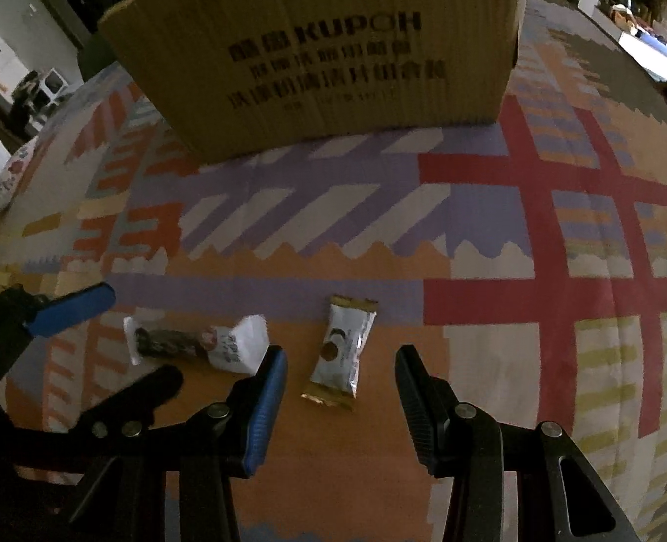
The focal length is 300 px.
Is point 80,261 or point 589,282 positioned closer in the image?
point 589,282

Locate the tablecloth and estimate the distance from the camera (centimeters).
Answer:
(558, 228), 15.1 centimeters

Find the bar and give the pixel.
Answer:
(174, 344)

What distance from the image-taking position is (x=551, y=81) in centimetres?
19.2

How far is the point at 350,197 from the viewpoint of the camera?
0.612 ft

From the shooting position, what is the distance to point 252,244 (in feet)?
0.621

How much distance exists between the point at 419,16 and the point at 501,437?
17.9 centimetres

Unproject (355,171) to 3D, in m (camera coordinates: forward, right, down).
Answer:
(0.192, 0.014, -0.066)

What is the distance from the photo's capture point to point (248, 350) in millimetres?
155

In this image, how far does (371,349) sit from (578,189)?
7.07 inches

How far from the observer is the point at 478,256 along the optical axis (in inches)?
6.20

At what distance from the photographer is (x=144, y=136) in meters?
0.274

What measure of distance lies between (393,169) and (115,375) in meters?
0.255

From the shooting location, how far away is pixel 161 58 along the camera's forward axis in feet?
0.393

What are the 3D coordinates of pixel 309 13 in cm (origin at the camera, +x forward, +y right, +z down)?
(10.9, -1.3, -12.7)

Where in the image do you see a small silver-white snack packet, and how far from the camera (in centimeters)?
(342,351), 14.7 centimeters

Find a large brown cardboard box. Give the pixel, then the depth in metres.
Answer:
[327,55], 0.136 metres

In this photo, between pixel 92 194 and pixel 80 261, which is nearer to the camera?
pixel 80 261

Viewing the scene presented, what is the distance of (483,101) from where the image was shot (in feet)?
0.528

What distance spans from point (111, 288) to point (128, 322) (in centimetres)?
3.9

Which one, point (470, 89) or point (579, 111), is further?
point (579, 111)
